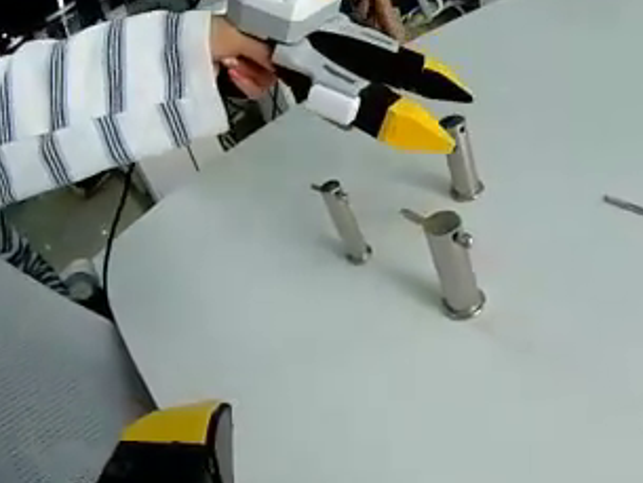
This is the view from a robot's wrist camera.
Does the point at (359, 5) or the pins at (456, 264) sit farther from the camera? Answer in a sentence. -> Out of the point at (359, 5) and the pins at (456, 264), the one further from the camera is the point at (359, 5).
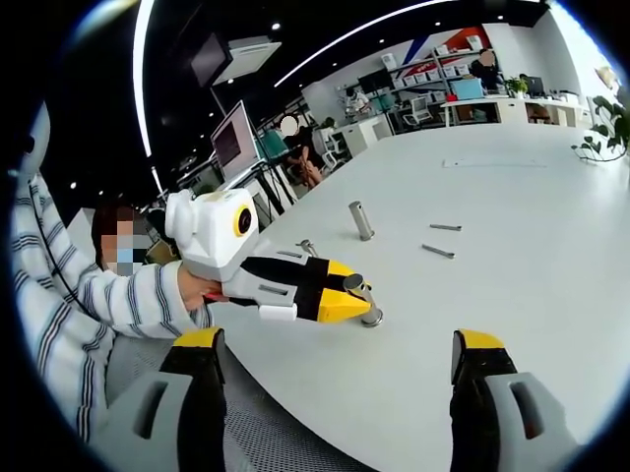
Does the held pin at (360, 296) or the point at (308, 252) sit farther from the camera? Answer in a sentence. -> Out of the held pin at (360, 296) and the point at (308, 252), the one further from the camera is the point at (308, 252).
